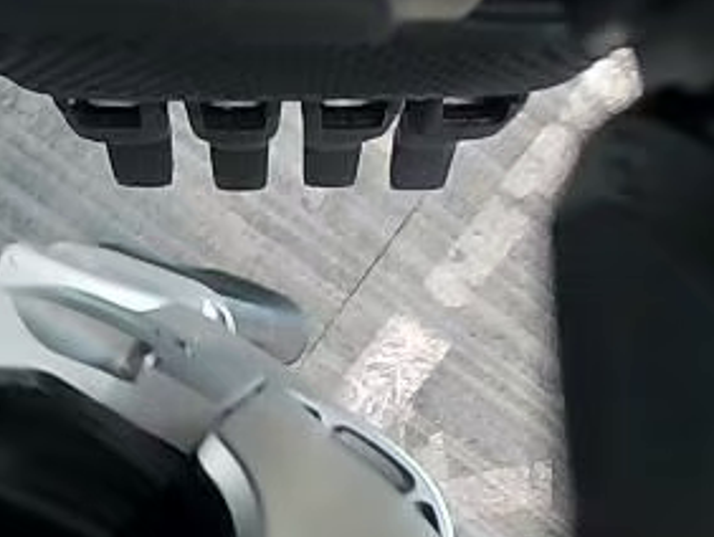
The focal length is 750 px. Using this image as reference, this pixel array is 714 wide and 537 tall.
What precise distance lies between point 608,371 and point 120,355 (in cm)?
11.3

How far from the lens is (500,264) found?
653mm

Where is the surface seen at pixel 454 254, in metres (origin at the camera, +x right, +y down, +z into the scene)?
(0.081, -0.011, 0.648)

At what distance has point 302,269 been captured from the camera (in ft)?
2.051

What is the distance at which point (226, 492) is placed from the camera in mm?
92

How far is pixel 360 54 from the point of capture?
70 mm

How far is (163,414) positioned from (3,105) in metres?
0.526

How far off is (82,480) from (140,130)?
0.228 ft

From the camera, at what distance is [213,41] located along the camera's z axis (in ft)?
0.216

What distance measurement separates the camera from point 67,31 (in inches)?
2.47

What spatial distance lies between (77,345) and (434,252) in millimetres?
513

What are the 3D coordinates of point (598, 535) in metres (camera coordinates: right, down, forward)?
(0.018, 0.020, 0.058)

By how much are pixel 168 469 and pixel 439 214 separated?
0.576 m

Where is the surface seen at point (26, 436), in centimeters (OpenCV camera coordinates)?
(-3.3, 1.7, 7.2)

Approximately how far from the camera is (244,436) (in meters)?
0.110

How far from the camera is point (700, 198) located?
0.050 meters

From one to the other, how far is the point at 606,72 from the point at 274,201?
28.9 cm

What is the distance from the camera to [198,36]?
0.064 m
